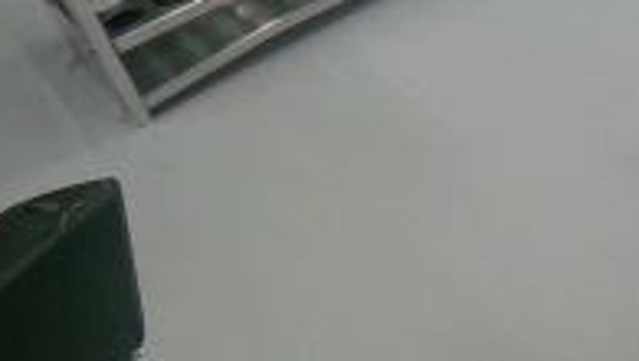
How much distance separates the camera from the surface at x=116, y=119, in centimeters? That's 35.7 centimeters.
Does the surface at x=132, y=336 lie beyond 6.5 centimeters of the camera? Yes.
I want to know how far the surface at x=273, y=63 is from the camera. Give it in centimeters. It's about 35.9 centimeters away.
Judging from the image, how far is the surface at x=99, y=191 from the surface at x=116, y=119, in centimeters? My estimate is 28.1 centimeters.
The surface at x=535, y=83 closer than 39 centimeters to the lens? Yes.
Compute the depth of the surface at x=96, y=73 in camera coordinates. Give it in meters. Maybe 0.378 meters.
